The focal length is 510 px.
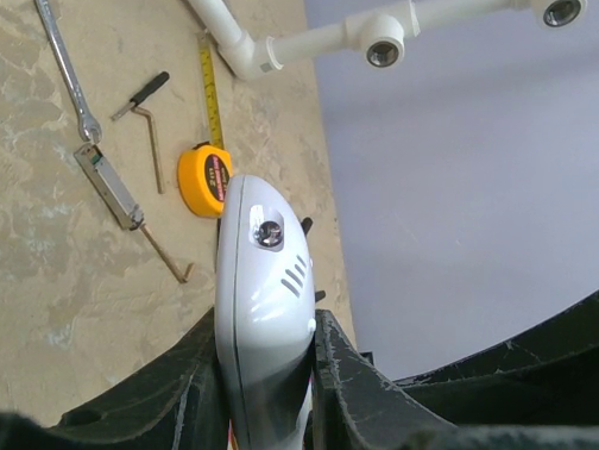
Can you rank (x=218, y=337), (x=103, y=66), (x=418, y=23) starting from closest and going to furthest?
(x=218, y=337) < (x=103, y=66) < (x=418, y=23)

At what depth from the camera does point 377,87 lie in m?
0.83

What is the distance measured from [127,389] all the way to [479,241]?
2.454ft

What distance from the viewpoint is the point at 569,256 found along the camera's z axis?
72.7 cm

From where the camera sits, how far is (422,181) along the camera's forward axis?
2.632 ft

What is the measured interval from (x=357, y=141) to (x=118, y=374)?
618 mm

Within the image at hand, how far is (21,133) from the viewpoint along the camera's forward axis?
269 millimetres

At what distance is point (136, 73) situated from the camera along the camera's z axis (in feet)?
1.22

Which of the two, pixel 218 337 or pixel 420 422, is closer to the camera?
pixel 420 422

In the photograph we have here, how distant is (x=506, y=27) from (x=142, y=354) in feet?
2.33

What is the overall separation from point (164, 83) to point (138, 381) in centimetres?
35.2

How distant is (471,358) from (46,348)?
0.678 ft

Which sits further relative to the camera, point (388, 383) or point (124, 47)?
point (124, 47)

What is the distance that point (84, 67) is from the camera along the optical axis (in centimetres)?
32.2

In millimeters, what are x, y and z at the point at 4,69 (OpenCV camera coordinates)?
(-153, -80, 265)

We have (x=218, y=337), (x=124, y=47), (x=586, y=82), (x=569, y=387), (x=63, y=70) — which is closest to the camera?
(x=218, y=337)

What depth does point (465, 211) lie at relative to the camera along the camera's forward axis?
77.8 centimetres

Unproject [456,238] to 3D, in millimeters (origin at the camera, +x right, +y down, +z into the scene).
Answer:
(241, 21, 781)

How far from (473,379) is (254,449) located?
95 mm

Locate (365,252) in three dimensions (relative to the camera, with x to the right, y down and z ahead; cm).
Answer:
(10.7, 4.6, 83.0)

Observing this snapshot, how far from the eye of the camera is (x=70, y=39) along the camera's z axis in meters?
0.31

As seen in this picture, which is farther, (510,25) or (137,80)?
(510,25)

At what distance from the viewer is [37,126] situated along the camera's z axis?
278mm
